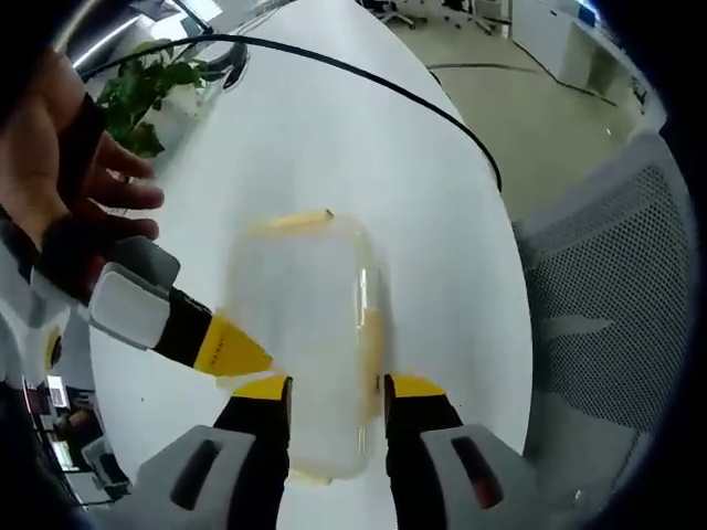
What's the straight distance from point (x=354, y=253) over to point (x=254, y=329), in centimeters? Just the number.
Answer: 12.8
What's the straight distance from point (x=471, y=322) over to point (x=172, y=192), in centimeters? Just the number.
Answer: 50.2
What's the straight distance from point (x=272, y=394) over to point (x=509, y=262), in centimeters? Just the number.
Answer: 20.2
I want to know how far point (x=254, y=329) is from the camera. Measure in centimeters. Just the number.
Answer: 22.3
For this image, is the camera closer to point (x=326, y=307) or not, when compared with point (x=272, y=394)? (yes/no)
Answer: no
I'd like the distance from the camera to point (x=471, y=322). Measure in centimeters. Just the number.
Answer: 16.9
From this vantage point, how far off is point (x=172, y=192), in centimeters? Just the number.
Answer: 33.8
